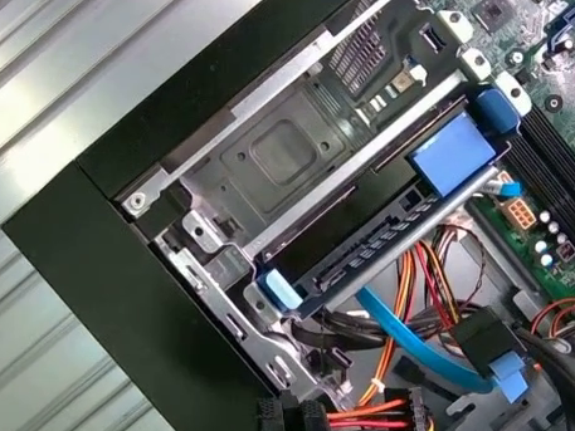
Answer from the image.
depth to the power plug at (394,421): 6.7 inches
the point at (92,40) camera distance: 13.3 inches
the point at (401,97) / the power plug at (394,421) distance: 6.3 inches
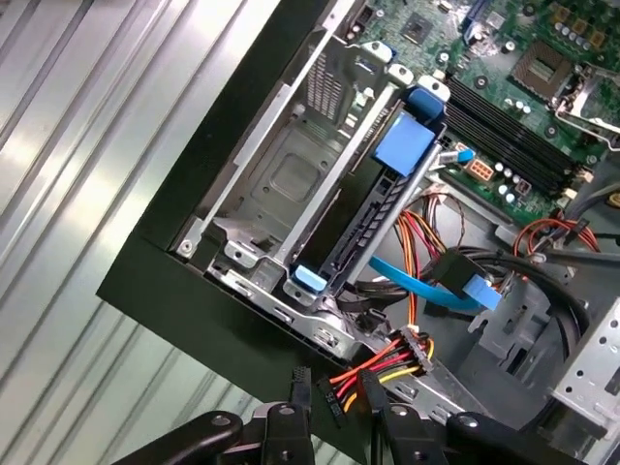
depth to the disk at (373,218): 8.0 inches
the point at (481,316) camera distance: 11.7 inches
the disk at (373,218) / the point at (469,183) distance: 6.8 inches
